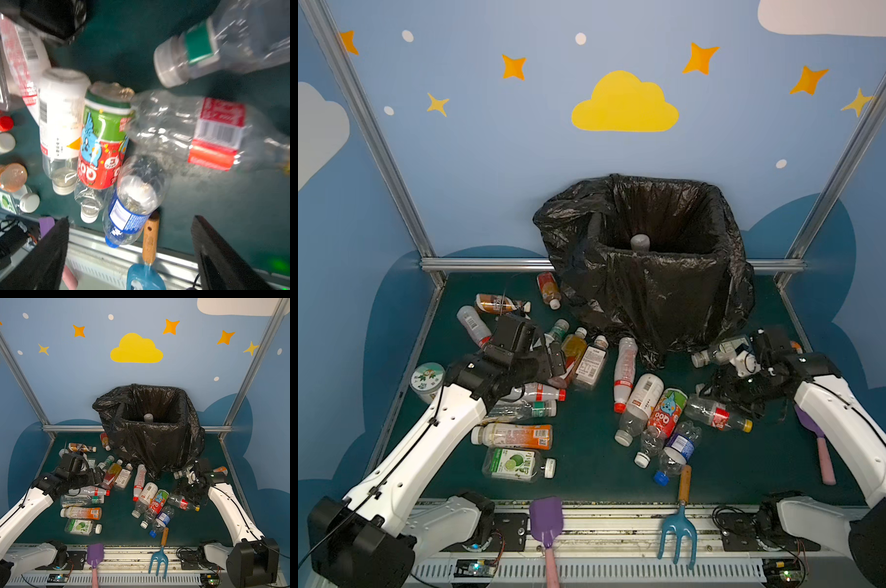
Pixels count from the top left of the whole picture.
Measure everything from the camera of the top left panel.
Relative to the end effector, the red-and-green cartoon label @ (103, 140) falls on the left.
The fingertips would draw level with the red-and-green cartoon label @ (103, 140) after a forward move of 3.9 inches.
